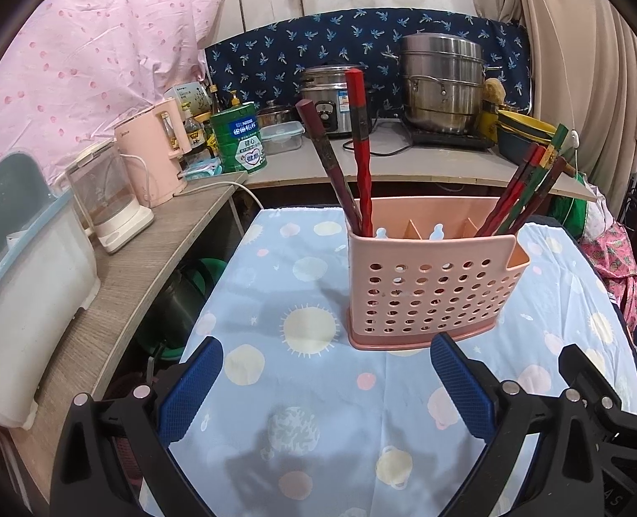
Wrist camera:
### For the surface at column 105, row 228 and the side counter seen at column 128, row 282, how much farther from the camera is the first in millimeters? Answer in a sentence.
That's about 77 millimetres.

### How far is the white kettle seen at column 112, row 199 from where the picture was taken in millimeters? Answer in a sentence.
The camera is 505 millimetres from the white kettle seen at column 112, row 199.

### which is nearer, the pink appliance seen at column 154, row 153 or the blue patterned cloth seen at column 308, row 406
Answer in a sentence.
That would be the blue patterned cloth.

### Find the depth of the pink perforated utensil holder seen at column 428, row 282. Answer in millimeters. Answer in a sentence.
It's roughly 192 millimetres from the lens.

